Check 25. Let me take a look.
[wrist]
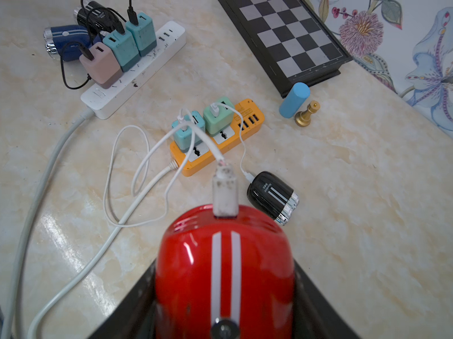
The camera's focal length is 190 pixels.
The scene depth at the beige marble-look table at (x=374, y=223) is 32.2 cm.
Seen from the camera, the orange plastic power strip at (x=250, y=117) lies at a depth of 31.5 cm.
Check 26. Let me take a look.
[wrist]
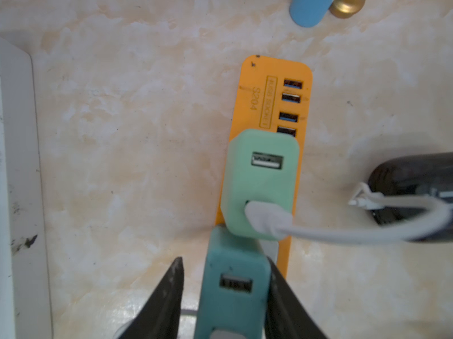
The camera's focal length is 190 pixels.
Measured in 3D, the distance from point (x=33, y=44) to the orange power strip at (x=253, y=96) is 19.9 cm.
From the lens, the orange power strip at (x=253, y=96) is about 12.7 cm away.
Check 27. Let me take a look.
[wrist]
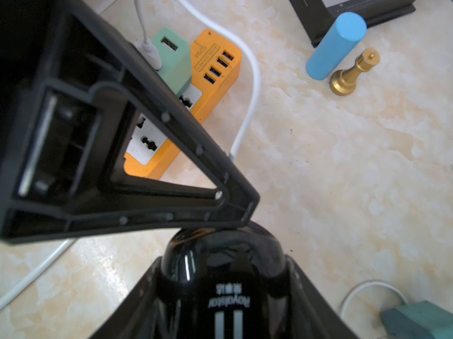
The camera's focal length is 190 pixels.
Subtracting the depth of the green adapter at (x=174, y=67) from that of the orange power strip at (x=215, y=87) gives 5.3 cm.
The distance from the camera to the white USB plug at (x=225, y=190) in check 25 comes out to 7.5 cm.
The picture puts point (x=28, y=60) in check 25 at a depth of 31.7 cm.
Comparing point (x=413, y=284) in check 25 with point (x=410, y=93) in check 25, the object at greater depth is point (x=410, y=93) in check 25.
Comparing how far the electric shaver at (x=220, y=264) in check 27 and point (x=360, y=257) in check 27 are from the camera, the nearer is the electric shaver at (x=220, y=264) in check 27.
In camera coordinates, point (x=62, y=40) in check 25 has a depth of 30.1 cm.
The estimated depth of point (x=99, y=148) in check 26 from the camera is 15.3 cm.
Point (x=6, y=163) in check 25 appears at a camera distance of 26.4 cm.
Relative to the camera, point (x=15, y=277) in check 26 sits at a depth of 12.2 cm.
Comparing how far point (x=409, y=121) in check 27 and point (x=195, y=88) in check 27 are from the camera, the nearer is point (x=195, y=88) in check 27.
